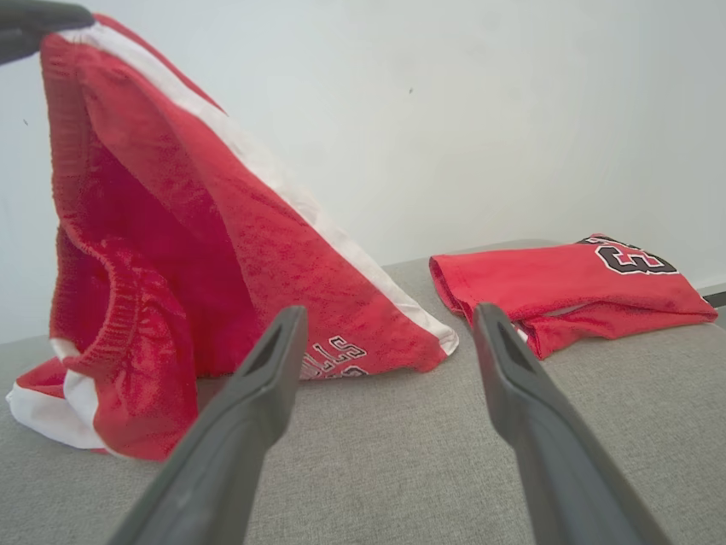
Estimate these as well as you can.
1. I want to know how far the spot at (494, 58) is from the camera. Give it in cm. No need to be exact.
Roughly 57 centimeters.
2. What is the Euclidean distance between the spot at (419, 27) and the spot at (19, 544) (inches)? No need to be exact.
They're about 25 inches apart.
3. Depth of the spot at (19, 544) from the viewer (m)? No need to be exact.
It's about 0.20 meters away.
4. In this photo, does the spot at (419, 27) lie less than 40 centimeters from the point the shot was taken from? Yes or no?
No.
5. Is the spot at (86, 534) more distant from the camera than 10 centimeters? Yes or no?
Yes.
